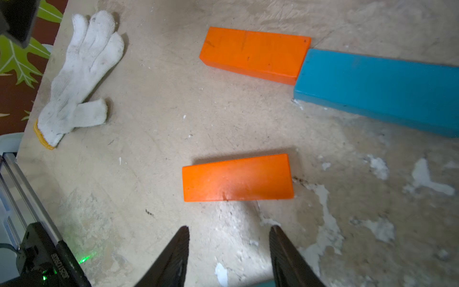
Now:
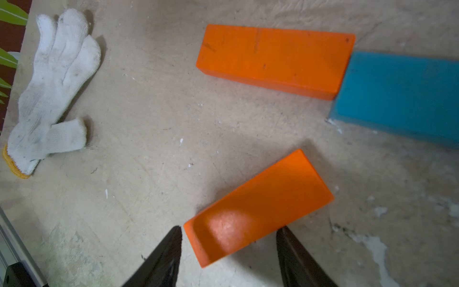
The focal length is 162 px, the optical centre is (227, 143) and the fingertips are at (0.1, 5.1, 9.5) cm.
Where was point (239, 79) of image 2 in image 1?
[230, 68]
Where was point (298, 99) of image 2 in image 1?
[273, 85]
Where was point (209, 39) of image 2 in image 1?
[210, 37]
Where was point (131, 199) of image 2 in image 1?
[140, 164]
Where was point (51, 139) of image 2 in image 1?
[77, 116]
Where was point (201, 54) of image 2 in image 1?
[203, 49]
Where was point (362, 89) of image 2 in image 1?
[312, 75]
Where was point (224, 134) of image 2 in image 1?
[217, 111]
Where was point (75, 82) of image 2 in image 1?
[101, 69]
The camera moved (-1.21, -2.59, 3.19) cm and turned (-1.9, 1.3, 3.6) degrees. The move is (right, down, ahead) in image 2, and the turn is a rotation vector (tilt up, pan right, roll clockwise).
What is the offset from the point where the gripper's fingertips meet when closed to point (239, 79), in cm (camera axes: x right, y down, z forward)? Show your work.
In image 1: (230, 68)
Lens distortion: small, but non-square pixels can throw off triangulation
Depth ≈ 10.8 cm
Right of the camera ≈ 0.8 cm
Down from the camera ≈ -4.0 cm
Offset = (right, down, depth) − fingertips = (0.8, -4.0, 10.8) − (0.1, 5.1, 9.5) = (0.7, -9.1, 1.3) cm
Would closing now pinch that exact spot? no
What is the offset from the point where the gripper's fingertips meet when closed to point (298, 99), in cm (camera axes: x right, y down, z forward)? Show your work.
In image 1: (273, 85)
Lens distortion: small
Corrected for the turn = (273, 85) rotated by (1.9, -1.3, -3.6) degrees = (266, 77)
Disparity in x = 266 − 298 = -32 px
Pixels from centre = 266 − 227 = 39 px
Depth = (focal length × move right − pixels from centre × move ahead) / disparity = (162 × (-1.21) − 39 × 3.19) / (-32) = (-196.02 − 124.41) / (-32) = -320.43 / (-32) = 10.0 cm
Right of the camera ≈ 4.4 cm
Down from the camera ≈ -2.5 cm
Offset = (right, down, depth) − fingertips = (4.4, -2.5, 10.0) − (0.1, 5.1, 9.5) = (4.3, -7.6, 0.5) cm
Would closing now pinch that exact spot? no
